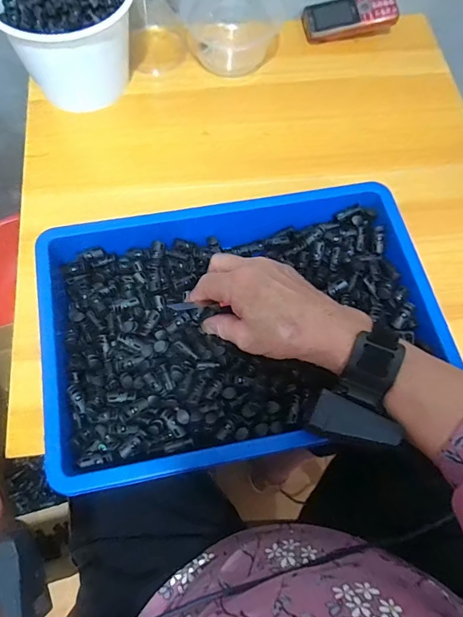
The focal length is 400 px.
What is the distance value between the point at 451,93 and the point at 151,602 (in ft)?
2.401

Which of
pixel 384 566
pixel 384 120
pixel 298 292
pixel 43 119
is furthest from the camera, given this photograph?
pixel 384 120

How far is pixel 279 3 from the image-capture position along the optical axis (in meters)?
0.594

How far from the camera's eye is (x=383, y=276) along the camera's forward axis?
16.38 inches

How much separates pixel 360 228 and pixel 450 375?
0.197 meters

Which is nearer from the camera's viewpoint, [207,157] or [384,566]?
[384,566]

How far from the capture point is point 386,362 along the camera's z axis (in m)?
0.302

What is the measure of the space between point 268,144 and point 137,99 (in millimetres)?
193

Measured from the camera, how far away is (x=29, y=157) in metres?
0.500

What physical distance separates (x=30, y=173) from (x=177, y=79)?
0.833 ft

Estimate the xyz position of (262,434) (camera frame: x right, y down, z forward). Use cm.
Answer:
(2.6, 11.0, 34.4)

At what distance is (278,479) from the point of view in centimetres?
76.8

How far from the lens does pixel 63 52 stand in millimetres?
463

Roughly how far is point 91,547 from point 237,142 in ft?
1.695

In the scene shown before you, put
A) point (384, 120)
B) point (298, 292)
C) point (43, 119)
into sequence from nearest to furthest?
point (298, 292), point (43, 119), point (384, 120)

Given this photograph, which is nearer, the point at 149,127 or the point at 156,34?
the point at 149,127

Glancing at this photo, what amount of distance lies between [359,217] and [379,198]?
27 millimetres

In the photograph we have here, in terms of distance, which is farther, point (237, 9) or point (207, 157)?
point (237, 9)

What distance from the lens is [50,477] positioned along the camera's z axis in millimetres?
299

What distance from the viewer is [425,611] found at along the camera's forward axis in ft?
0.981

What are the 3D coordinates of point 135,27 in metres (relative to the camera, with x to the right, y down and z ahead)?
(-0.144, -0.412, 0.598)

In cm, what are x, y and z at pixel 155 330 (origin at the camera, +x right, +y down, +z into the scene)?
(-7.4, 2.2, 37.7)

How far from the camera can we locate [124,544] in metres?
0.396
